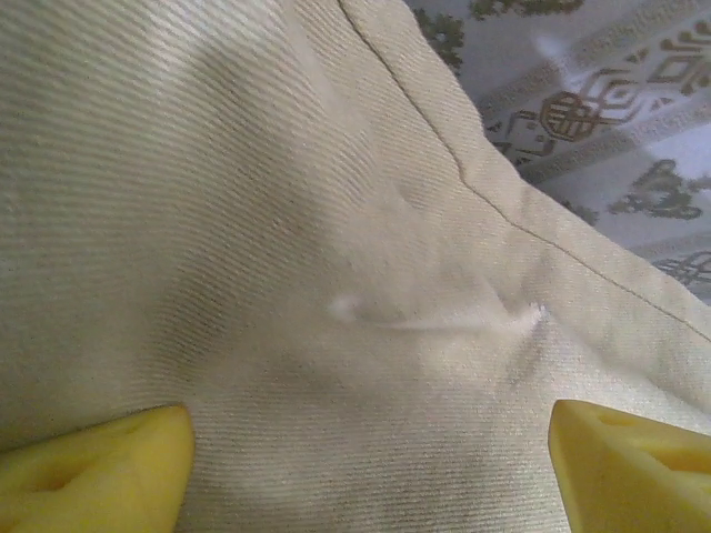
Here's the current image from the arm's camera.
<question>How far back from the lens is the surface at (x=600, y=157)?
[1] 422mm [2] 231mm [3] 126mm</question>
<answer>2</answer>
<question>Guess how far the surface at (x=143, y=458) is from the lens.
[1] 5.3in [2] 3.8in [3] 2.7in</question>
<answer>3</answer>
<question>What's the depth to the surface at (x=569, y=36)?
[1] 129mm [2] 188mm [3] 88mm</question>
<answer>2</answer>
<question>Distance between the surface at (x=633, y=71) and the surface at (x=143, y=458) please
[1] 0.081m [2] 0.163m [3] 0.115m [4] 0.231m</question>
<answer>4</answer>
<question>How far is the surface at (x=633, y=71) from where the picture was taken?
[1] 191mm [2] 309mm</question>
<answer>1</answer>
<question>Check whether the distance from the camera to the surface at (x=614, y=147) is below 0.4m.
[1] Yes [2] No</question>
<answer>1</answer>
